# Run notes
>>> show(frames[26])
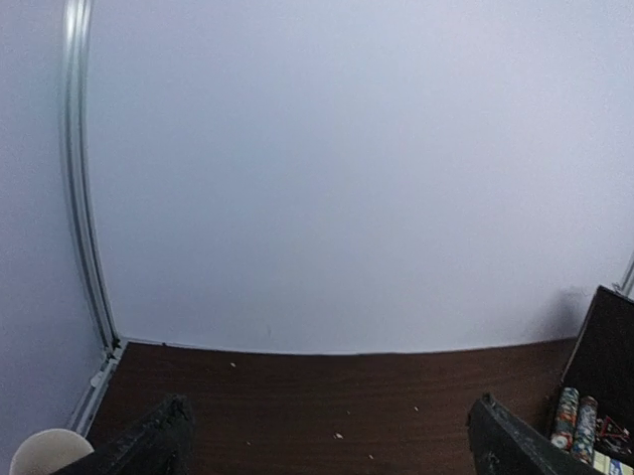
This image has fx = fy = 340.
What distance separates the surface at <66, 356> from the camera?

About 40.2 centimeters.

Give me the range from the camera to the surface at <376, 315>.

About 57.2 centimeters.

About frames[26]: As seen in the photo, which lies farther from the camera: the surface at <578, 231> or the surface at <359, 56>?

The surface at <578, 231>.

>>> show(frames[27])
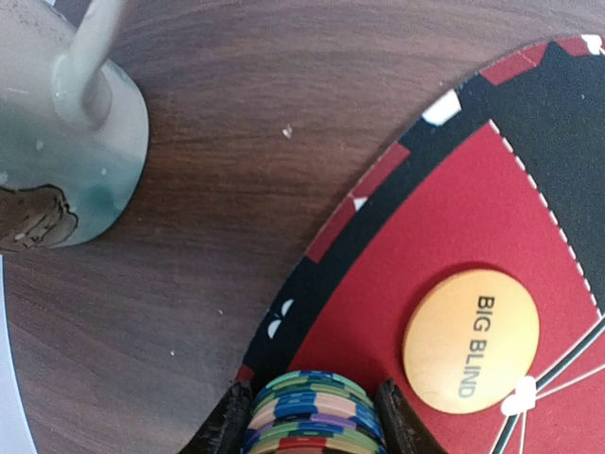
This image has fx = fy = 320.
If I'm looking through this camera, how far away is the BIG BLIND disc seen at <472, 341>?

About 8.9 centimeters.

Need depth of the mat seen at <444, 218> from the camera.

About 9.2 centimeters.

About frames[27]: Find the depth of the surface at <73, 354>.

About 10.5 centimeters.

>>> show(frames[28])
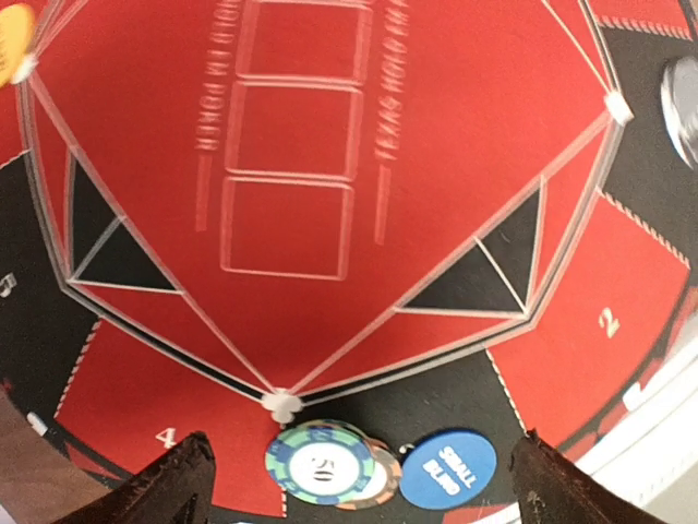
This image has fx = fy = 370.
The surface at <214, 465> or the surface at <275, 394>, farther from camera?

The surface at <275, 394>.

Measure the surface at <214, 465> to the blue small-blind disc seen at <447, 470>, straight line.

About 10.9 centimeters.

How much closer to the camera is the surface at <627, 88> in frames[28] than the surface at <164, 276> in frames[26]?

37.8 centimeters.

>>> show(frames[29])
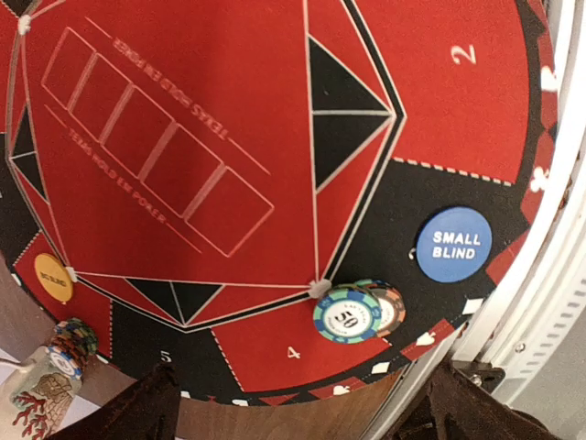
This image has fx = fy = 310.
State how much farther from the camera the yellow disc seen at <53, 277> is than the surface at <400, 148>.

About 6.0 centimeters.

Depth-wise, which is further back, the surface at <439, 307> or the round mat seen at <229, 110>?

The surface at <439, 307>.

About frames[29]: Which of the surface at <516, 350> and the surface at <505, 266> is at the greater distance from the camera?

The surface at <516, 350>.

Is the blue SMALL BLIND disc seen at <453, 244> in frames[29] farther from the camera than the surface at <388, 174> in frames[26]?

No.

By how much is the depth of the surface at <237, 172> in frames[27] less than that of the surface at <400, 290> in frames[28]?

4.1 centimeters.

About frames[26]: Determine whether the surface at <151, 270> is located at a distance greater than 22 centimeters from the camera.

Yes.

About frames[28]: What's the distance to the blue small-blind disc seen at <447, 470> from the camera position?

About 15.3 centimeters.

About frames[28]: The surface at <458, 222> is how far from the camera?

About 13.7 centimeters.

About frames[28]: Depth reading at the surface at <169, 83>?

About 11.8 centimeters.

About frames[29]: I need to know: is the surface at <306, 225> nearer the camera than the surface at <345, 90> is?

No.

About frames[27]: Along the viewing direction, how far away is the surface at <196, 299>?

About 10.0 centimeters.

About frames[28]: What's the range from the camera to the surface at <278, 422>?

About 14.7 centimeters.

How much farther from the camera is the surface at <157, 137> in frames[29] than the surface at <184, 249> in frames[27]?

5.7 centimeters.

